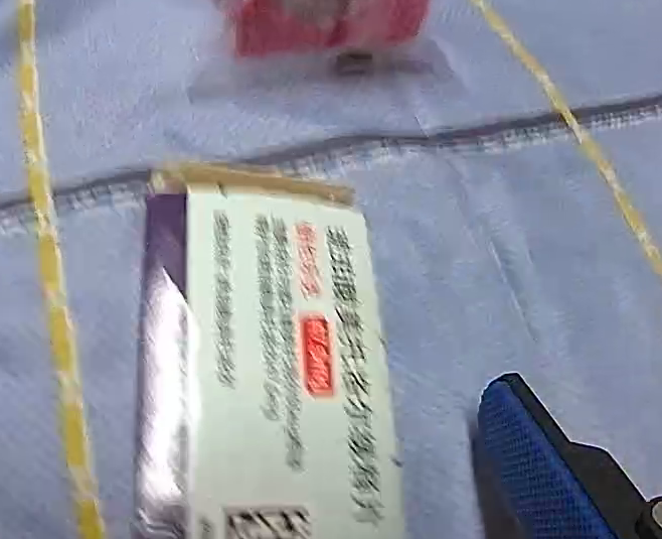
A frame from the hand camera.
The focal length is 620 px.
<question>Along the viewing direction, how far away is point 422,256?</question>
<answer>14.4 centimeters</answer>
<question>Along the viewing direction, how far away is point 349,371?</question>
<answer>10.5 centimeters</answer>
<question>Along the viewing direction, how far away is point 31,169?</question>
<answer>13.5 centimeters</answer>
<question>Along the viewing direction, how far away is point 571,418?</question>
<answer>13.1 centimeters</answer>
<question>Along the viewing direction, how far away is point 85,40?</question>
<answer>15.8 centimeters</answer>
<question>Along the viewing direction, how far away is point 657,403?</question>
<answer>13.7 centimeters</answer>
